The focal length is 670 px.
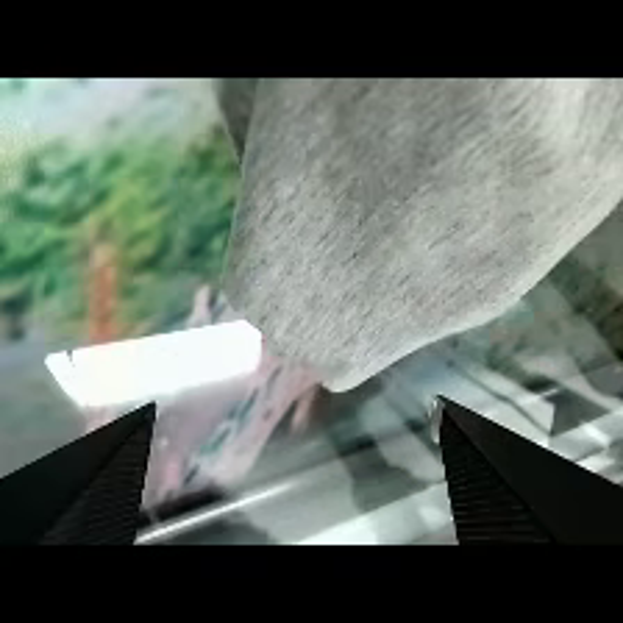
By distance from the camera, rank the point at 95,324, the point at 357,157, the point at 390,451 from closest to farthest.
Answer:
the point at 357,157 < the point at 95,324 < the point at 390,451

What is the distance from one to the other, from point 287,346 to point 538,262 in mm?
63

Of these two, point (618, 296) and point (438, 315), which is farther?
point (618, 296)

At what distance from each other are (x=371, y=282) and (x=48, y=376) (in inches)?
3.94

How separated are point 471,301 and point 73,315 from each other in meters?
0.107

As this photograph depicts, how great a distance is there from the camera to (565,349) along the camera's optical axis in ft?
1.274

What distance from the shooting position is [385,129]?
0.444 feet

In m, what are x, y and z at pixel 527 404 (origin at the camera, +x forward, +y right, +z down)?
(0.407, 0.144, 0.050)

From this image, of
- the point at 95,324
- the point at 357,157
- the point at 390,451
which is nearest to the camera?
the point at 357,157

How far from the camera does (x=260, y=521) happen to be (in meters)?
0.307

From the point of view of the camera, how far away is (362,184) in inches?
5.66

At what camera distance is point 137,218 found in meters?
0.177

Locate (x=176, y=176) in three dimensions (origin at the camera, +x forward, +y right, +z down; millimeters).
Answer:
(175, -30, -38)

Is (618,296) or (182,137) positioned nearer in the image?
(182,137)

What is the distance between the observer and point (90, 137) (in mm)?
156

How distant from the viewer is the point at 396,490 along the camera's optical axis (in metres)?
0.360

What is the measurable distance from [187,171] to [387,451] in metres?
0.209

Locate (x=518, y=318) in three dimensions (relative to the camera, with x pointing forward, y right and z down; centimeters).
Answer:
(33.1, 11.3, -0.2)

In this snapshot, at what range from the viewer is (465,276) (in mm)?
158

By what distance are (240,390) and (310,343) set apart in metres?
0.086

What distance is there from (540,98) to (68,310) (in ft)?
0.421

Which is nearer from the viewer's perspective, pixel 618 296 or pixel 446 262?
pixel 446 262

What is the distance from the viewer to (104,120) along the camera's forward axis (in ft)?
0.510
